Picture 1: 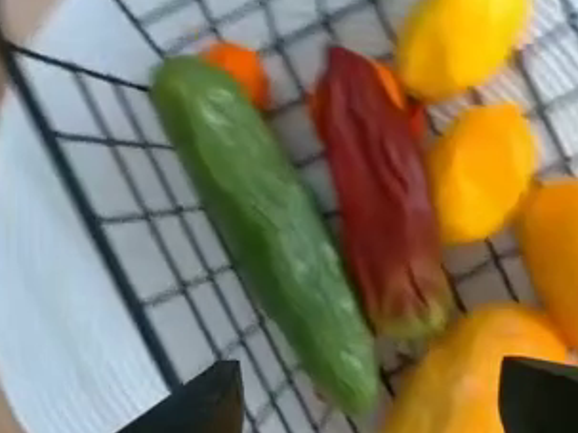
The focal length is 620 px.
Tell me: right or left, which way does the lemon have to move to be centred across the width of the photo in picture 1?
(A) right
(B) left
(B) left
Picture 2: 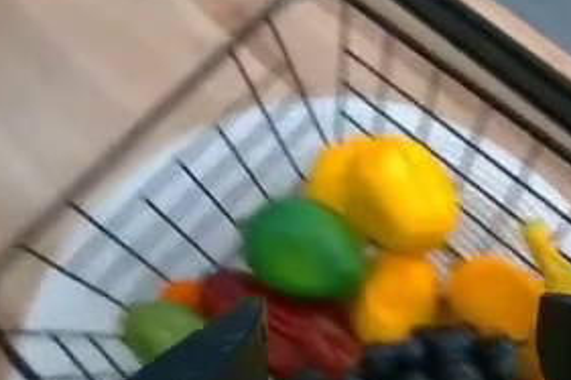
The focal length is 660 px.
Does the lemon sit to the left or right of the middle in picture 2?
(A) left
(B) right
(B) right
